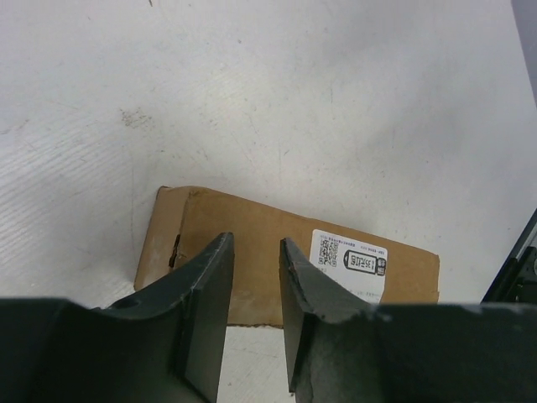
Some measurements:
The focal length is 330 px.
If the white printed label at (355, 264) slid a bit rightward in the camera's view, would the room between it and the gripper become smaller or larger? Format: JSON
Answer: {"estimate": "larger"}
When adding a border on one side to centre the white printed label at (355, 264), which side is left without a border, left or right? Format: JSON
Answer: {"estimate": "left"}
